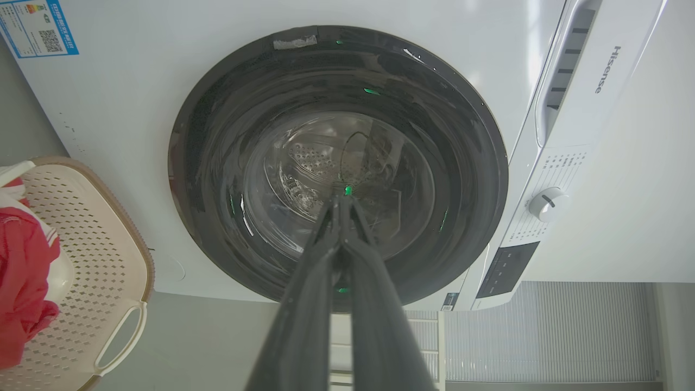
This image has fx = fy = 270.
<question>Guess how far pixel (139, 377) is from the lens.
A. 31.3 cm
B. 16.1 cm
C. 60.7 cm</question>
<answer>C.</answer>
<question>Find the depth of pixel (355, 61).
A. 30.0 cm
B. 61.9 cm</question>
<answer>A.</answer>
<question>Of pixel (112, 336) and pixel (162, 361), is the latter farther from the camera?
A. No
B. Yes</question>
<answer>B.</answer>
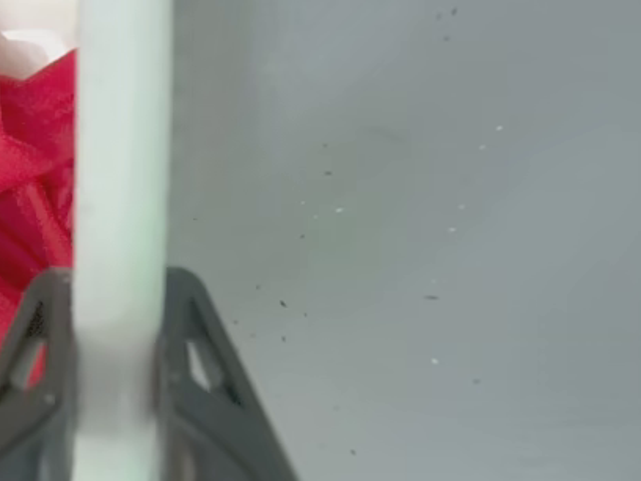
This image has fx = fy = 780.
<question>Guess how far pixel (602, 2) is from the lens.
A. 26.3 cm
B. 42.8 cm
C. 16.2 cm</question>
<answer>A.</answer>
<question>Find the depth of pixel (368, 433).
A. 18.9 cm
B. 41.0 cm
C. 60.3 cm
D. 27.8 cm</question>
<answer>D.</answer>
<question>Of pixel (46, 205) and pixel (467, 356), is the latter farther from the camera?
A. Yes
B. No</question>
<answer>A.</answer>
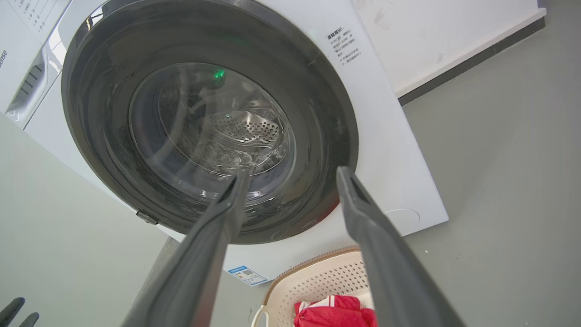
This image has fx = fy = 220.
<question>Guess how far pixel (210, 144) is from the lens.
A. 45.5 cm
B. 93.9 cm</question>
<answer>A.</answer>
<question>Find the depth of pixel (443, 26).
A. 43.1 cm
B. 23.5 cm
C. 78.9 cm</question>
<answer>C.</answer>
<question>Of pixel (91, 230) and pixel (292, 230), is the latter farther from the camera?
A. Yes
B. No</question>
<answer>B.</answer>
